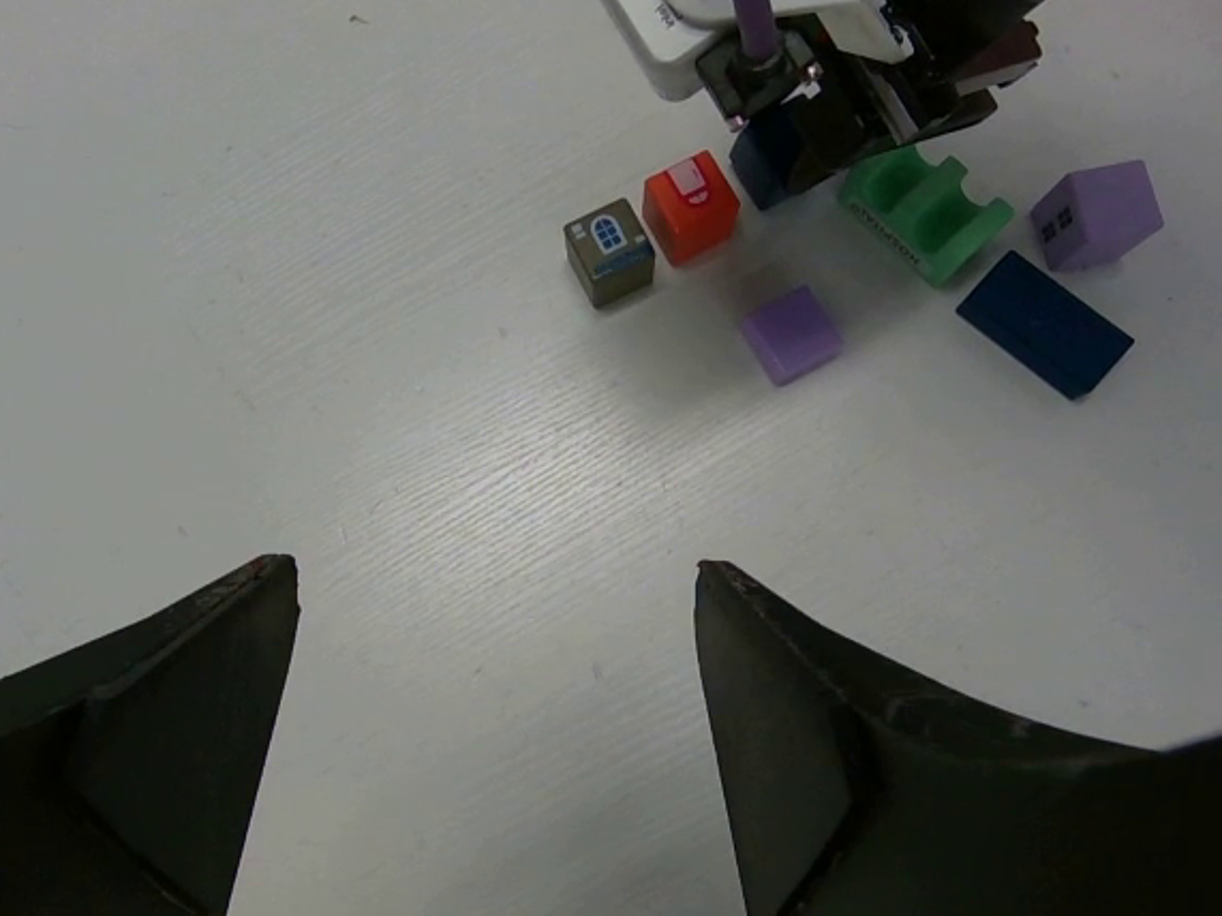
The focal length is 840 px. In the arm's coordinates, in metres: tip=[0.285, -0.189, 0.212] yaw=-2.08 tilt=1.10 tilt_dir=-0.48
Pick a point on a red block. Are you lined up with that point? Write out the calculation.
Red block: pixel (692, 206)
Going straight down, the gripper lands at: (545, 627)
Gap right in the picture ≈ 0.062 m
Gap up in the picture ≈ 0.168 m
Picture right, in the arm's axes = (cos(yaw), sin(yaw)) = (cos(-2.08), sin(-2.08)) = (-0.487, -0.873)
Picture up, in the arm's axes = (-sin(yaw), cos(yaw)) = (0.873, -0.487)
Move = gap right * picture right + gap up * picture up = 0.062 * (-0.487, -0.873) + 0.168 * (0.873, -0.487) = (0.116, -0.136) m
Goal = tip + move = (0.285, -0.189) + (0.116, -0.136) = (0.401, -0.325) m
Length of the move = sqrt(0.116^2 + (-0.136)^2) = 0.179 m
Lined up (within 0.02 m)? 0.179 >= 0.02, so no
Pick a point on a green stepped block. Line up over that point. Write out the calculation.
Green stepped block: pixel (914, 206)
Going straight down, the gripper lands at: (545, 627)
Gap right in the picture ≈ 0.151 m
Gap up in the picture ≈ 0.164 m
Picture right, in the arm's axes = (cos(yaw), sin(yaw)) = (cos(-2.08), sin(-2.08)) = (-0.487, -0.873)
Picture up, in the arm's axes = (-sin(yaw), cos(yaw)) = (0.873, -0.487)
Move = gap right * picture right + gap up * picture up = 0.151 * (-0.487, -0.873) + 0.164 * (0.873, -0.487) = (0.070, -0.212) m
Goal = tip + move = (0.285, -0.189) + (0.070, -0.212) = (0.355, -0.401) m
Length of the move = sqrt(0.070^2 + (-0.212)^2) = 0.223 m
Lined up to begin with (within 0.02 m)? 0.223 >= 0.02, so no
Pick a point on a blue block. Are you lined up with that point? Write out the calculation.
Blue block: pixel (1019, 304)
Going straight down, the gripper lands at: (545, 627)
Gap right in the picture ≈ 0.193 m
Gap up in the picture ≈ 0.126 m
Picture right, in the arm's axes = (cos(yaw), sin(yaw)) = (cos(-2.08), sin(-2.08)) = (-0.487, -0.873)
Picture up, in the arm's axes = (-sin(yaw), cos(yaw)) = (0.873, -0.487)
Move = gap right * picture right + gap up * picture up = 0.193 * (-0.487, -0.873) + 0.126 * (0.873, -0.487) = (0.016, -0.230) m
Goal = tip + move = (0.285, -0.189) + (0.016, -0.230) = (0.301, -0.419) m
Length of the move = sqrt(0.016^2 + (-0.230)^2) = 0.231 m
Lined up (within 0.02 m)? 0.231 >= 0.02, so no
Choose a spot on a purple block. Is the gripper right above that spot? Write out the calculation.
Purple block: pixel (1101, 212)
Going straight down, the gripper lands at: (545, 627)
Gap right in the picture ≈ 0.219 m
Gap up in the picture ≈ 0.157 m
Picture right, in the arm's axes = (cos(yaw), sin(yaw)) = (cos(-2.08), sin(-2.08)) = (-0.487, -0.873)
Picture up, in the arm's axes = (-sin(yaw), cos(yaw)) = (0.873, -0.487)
Move = gap right * picture right + gap up * picture up = 0.219 * (-0.487, -0.873) + 0.157 * (0.873, -0.487) = (0.030, -0.268) m
Goal = tip + move = (0.285, -0.189) + (0.030, -0.268) = (0.315, -0.457) m
Length of the move = sqrt(0.030^2 + (-0.268)^2) = 0.270 m
Lined up (within 0.02 m)? 0.270 >= 0.02, so no
